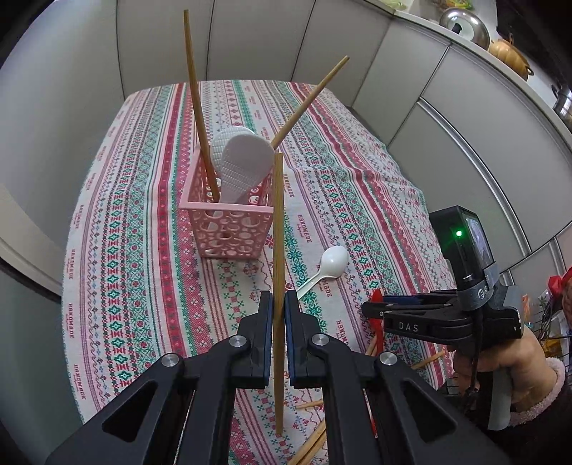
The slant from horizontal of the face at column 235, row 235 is 88 degrees.
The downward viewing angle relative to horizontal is 56 degrees.
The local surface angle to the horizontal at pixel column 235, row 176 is 61 degrees.
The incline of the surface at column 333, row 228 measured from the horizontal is 0 degrees.
